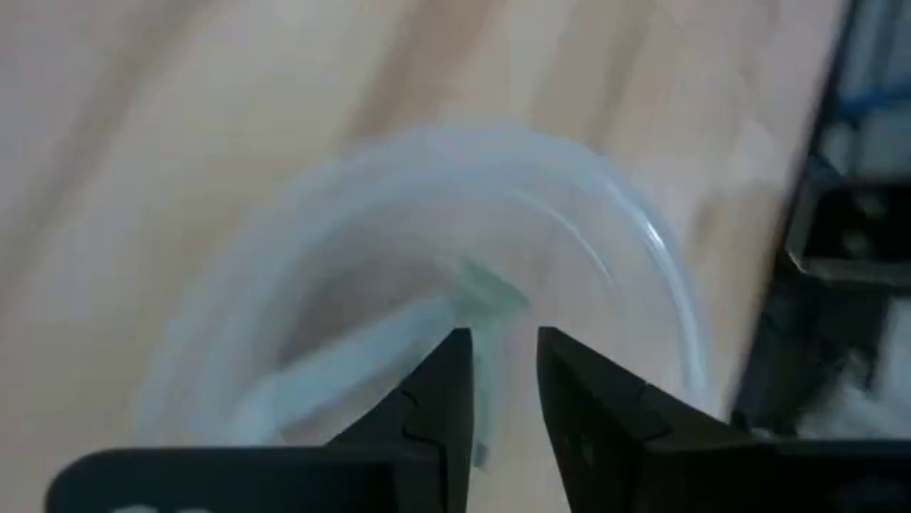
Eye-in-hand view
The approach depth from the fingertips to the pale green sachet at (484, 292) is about 3 cm.
